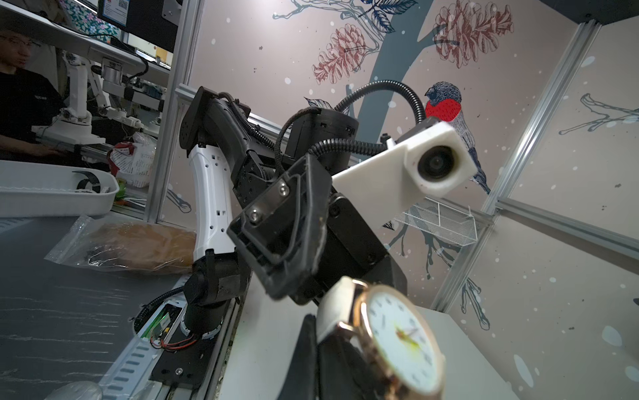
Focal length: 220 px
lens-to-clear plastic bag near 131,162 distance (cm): 78.5
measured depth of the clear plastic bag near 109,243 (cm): 43.9
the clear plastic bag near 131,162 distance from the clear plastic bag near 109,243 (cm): 46.7
